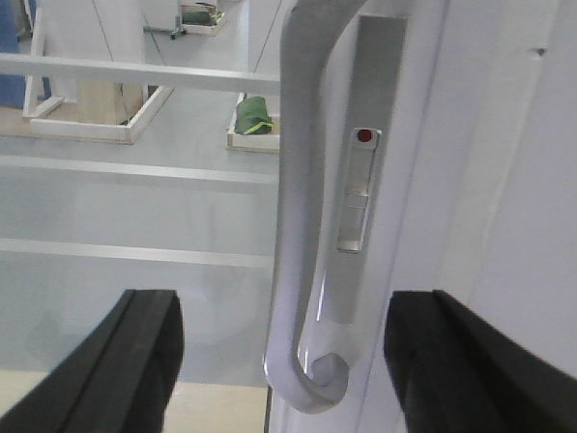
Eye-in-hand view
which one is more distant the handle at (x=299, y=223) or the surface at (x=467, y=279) The surface at (x=467, y=279) is the more distant one.
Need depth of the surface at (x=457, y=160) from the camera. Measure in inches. Somewhere near 10.7 in.
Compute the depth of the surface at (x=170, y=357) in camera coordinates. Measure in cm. Estimated at 10.6 cm.
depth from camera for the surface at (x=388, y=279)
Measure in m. Roughly 0.322 m.
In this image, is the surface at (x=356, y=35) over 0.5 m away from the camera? no
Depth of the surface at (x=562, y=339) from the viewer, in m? Looks like 0.344 m.
